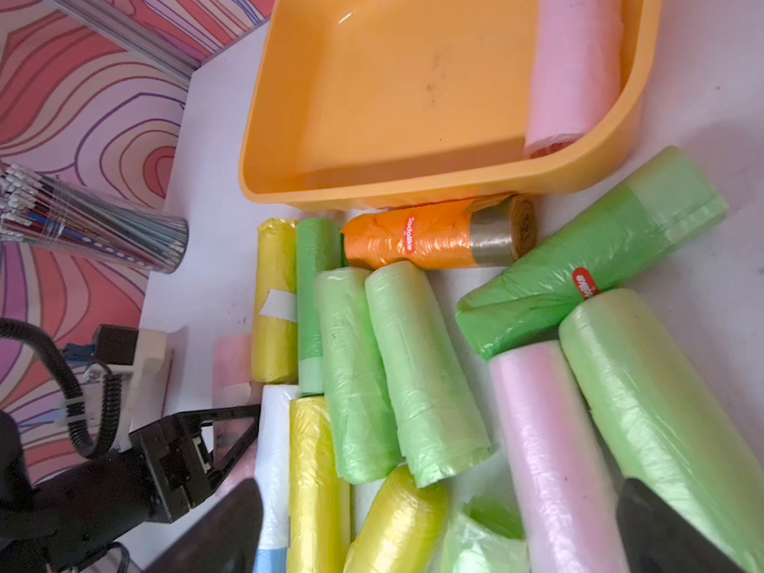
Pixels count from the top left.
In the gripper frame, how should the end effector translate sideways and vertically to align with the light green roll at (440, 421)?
The alignment correction needed for the light green roll at (440, 421) in the gripper's frame is 0.1 cm to the left and 8.6 cm down.
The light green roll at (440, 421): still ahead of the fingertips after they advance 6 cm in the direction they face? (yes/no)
Yes.
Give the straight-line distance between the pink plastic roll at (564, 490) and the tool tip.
It's 11.8 cm.
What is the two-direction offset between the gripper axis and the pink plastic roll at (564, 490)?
Move 6.1 cm to the right and 8.0 cm down.
